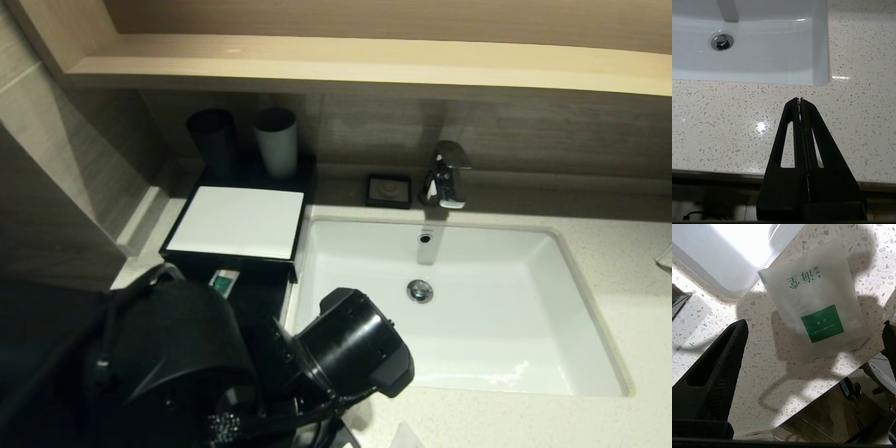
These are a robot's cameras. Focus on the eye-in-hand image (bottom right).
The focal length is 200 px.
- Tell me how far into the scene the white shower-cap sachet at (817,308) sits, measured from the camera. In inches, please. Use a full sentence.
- Looking through the camera, the white shower-cap sachet at (817,308) is about 6.3 inches away.
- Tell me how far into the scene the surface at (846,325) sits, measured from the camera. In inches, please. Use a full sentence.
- Looking through the camera, the surface at (846,325) is about 6.6 inches away.
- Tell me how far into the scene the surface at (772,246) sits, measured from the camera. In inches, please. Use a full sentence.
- Looking through the camera, the surface at (772,246) is about 6.4 inches away.
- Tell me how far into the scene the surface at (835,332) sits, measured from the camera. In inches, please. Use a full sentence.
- Looking through the camera, the surface at (835,332) is about 6.7 inches away.
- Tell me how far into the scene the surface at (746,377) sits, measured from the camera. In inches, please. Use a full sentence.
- Looking through the camera, the surface at (746,377) is about 8.7 inches away.
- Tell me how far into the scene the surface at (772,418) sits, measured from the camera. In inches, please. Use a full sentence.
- Looking through the camera, the surface at (772,418) is about 9.8 inches away.
